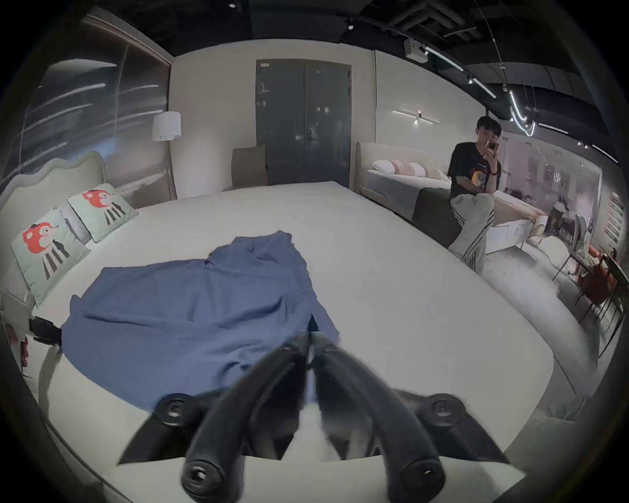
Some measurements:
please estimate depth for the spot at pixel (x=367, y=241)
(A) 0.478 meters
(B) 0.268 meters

A

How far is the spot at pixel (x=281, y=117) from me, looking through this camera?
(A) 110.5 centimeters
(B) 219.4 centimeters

B

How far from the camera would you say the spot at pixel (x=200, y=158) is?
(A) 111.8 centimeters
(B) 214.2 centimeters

B

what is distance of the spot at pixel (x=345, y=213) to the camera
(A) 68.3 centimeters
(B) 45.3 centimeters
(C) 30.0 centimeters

A

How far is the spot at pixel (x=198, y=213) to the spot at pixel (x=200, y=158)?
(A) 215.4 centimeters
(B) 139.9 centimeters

A

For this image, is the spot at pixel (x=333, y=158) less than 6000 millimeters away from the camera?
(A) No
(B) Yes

B

